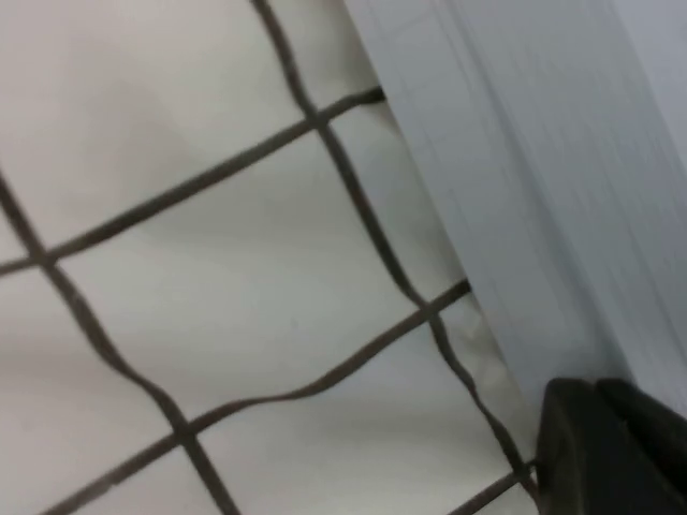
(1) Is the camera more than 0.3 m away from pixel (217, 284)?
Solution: no
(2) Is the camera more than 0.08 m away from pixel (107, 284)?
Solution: yes
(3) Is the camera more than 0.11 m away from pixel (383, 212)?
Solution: yes
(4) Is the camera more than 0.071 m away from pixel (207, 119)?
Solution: yes
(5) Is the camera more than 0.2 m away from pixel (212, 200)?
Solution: no
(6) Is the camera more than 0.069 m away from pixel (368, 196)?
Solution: yes
